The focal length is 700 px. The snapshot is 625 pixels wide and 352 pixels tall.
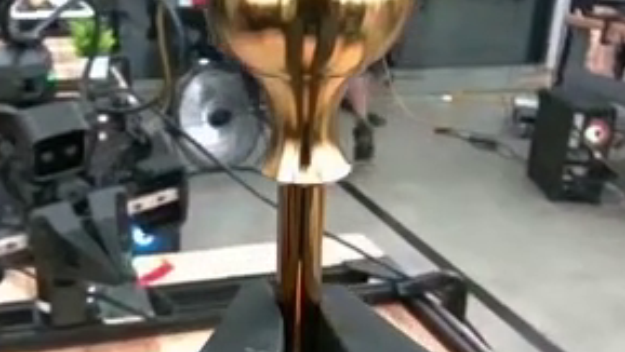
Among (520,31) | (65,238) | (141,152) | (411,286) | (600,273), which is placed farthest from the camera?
(520,31)

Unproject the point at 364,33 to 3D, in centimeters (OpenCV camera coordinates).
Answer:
(0.6, -1.8, 8.9)

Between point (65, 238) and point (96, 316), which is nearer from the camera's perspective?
point (65, 238)

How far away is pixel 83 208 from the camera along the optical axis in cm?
50.3

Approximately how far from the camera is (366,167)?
4118mm

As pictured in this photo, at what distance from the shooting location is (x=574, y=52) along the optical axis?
4198 mm

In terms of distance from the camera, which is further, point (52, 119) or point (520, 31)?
point (520, 31)

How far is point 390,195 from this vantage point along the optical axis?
3.711 metres

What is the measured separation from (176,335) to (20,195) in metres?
0.267

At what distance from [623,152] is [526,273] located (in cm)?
171.9

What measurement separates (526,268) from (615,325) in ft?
1.532

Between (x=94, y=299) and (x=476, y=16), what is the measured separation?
17.659 feet

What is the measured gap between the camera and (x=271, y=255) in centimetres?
88.1

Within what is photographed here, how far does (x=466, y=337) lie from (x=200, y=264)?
313mm

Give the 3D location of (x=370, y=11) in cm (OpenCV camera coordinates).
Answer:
(0.7, -2.0, 8.9)

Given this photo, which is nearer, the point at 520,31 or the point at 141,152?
the point at 141,152

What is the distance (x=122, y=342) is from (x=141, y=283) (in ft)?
0.229

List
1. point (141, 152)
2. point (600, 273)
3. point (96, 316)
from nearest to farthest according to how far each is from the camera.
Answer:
point (141, 152)
point (96, 316)
point (600, 273)

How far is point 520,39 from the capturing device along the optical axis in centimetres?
571.6

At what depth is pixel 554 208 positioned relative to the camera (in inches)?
144.96

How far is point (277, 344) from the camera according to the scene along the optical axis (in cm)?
8.3

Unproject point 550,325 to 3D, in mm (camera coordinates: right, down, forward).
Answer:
(828, 528, 2553)

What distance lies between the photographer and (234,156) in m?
3.768
